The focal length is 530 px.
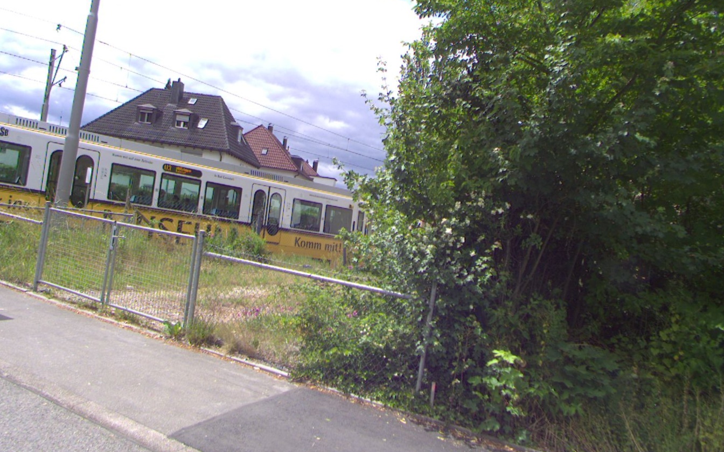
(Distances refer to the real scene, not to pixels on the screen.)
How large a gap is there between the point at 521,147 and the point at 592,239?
4.58 feet

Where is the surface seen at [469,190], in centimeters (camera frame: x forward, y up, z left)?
(475, 30, -94)

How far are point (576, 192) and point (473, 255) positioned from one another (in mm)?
952

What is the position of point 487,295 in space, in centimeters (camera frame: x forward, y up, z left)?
(448, -55, -102)

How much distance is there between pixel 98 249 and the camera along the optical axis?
1001cm

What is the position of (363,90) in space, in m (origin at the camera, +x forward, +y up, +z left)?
(4.67, 1.15, -0.01)

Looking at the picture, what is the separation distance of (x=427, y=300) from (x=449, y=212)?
853mm

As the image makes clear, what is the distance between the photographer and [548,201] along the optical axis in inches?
202

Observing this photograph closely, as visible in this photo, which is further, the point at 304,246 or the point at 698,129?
the point at 304,246

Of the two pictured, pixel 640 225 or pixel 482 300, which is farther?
pixel 482 300

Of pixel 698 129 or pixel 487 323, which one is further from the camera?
pixel 698 129

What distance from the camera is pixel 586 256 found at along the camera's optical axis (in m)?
5.74

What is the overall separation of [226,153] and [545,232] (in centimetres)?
3669

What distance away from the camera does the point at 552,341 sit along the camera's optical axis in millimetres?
4337

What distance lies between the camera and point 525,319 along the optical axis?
15.5ft

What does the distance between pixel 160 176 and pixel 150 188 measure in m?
2.67

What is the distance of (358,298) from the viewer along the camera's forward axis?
5674 mm

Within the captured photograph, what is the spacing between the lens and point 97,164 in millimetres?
16570

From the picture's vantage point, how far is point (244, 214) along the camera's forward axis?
2007 cm

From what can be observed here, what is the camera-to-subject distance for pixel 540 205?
15.5ft

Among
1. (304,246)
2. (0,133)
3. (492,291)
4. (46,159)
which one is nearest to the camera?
(492,291)

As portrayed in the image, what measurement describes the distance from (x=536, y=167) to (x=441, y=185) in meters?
1.06

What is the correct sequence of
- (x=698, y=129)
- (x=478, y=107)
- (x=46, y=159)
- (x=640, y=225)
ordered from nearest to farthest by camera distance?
(x=640, y=225) < (x=478, y=107) < (x=698, y=129) < (x=46, y=159)
